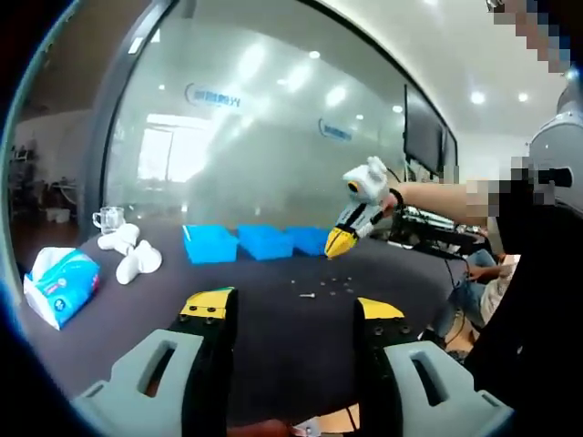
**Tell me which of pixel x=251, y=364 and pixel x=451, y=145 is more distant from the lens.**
pixel x=451, y=145

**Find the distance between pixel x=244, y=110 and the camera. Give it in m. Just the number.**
0.707

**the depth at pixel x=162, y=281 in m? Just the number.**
0.274

